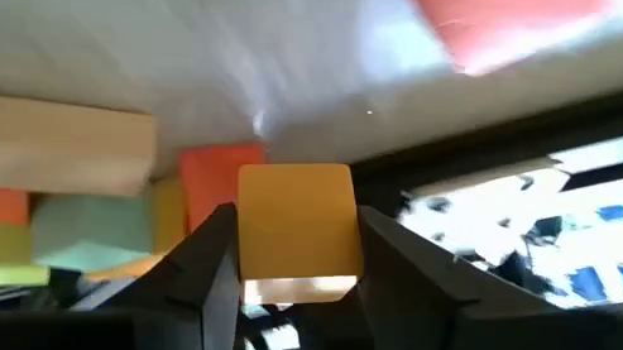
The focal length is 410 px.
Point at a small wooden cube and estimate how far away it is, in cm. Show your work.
Position in the image: (298, 233)
Edges: (297, 164), (302, 302)
Size in the image = √((302 - 297)² + (302 - 164)²) = 138 px
Actual size ≈ 3.4 cm
Depth = focal length × actual size / size in the image = 410 × 3.4 / 138 = 10.1 cm
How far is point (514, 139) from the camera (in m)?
0.15
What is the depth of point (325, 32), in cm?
9.8
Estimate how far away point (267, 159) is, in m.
0.14
